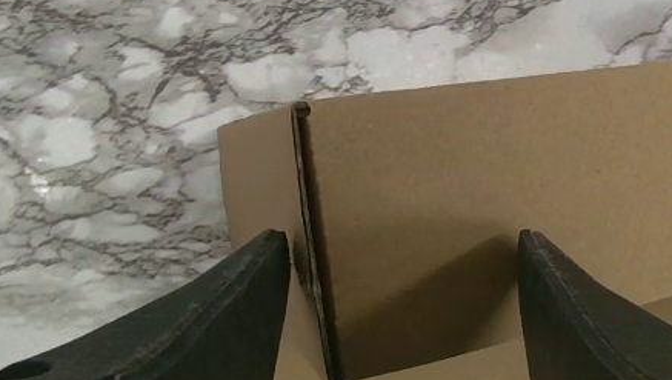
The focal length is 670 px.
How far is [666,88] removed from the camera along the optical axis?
0.500ft

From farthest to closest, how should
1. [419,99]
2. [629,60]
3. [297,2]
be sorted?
[629,60], [297,2], [419,99]

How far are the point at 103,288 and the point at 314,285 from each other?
0.626 feet

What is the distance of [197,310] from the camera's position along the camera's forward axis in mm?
100

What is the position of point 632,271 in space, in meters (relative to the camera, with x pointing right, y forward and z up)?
(0.071, 0.152, -0.020)

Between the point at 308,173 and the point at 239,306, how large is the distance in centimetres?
3.3

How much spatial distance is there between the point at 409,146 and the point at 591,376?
6.9 centimetres

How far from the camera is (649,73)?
151mm

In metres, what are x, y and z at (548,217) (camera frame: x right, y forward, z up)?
(0.048, 0.146, -0.006)

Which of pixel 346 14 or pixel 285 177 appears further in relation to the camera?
pixel 346 14

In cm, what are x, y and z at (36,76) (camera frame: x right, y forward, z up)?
(-12.3, 29.5, 4.8)

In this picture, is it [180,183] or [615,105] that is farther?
[180,183]

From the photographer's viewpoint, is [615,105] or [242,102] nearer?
[615,105]

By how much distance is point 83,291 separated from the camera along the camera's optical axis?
30.0 cm

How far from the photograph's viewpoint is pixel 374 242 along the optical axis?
137mm

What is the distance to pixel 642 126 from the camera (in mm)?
151

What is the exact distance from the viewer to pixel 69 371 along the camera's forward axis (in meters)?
0.078

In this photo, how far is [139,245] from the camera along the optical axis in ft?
0.999

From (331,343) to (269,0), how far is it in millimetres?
219

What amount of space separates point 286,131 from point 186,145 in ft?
0.581

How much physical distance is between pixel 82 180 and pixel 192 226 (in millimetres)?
49

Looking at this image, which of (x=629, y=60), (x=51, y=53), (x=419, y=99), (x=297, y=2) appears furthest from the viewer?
(x=629, y=60)

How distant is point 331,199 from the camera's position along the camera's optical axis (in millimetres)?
135
